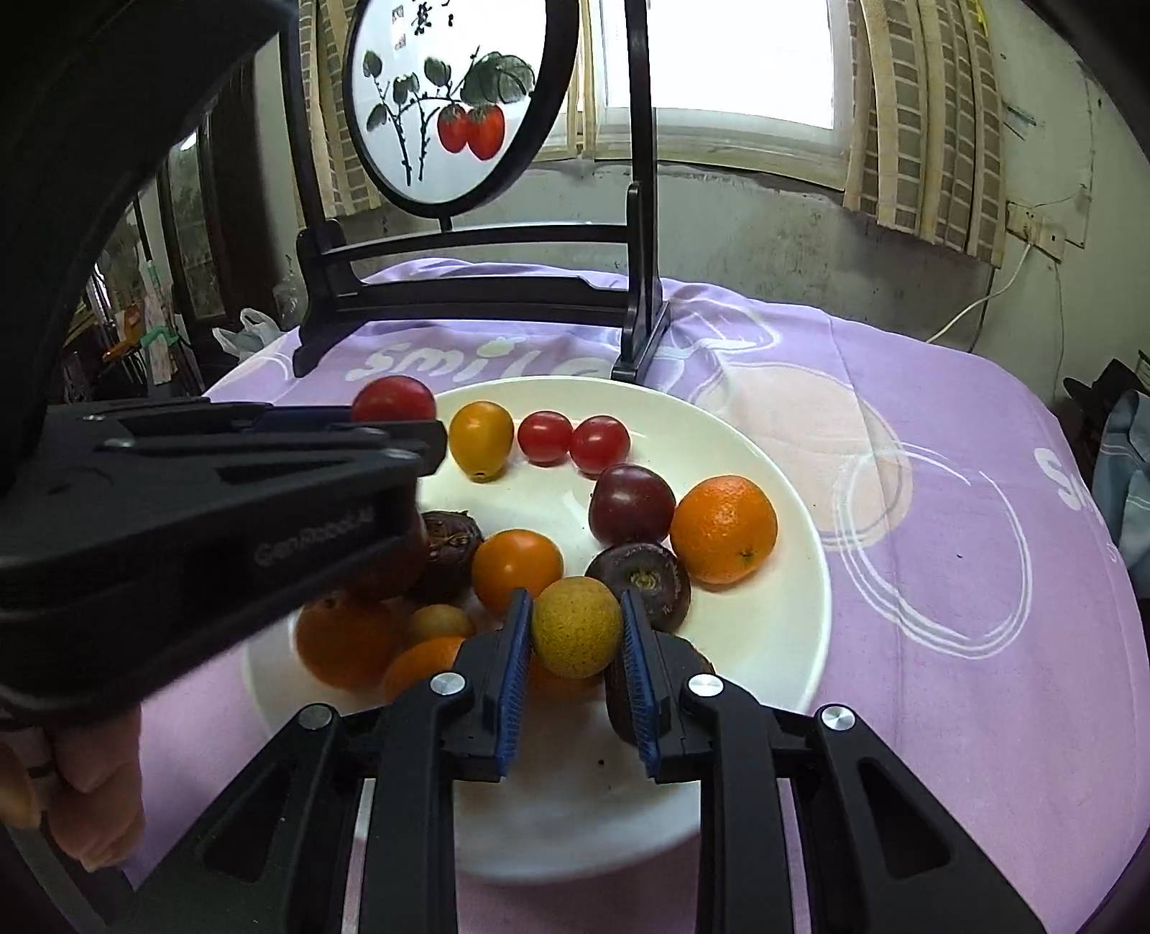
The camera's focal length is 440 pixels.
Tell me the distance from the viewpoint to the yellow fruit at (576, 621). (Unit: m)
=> 0.107 m.
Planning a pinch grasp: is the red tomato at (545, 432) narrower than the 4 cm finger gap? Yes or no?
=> Yes.
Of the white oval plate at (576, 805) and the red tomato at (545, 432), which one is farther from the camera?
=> The red tomato.
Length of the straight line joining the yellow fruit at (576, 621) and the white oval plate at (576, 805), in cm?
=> 7.4 cm.
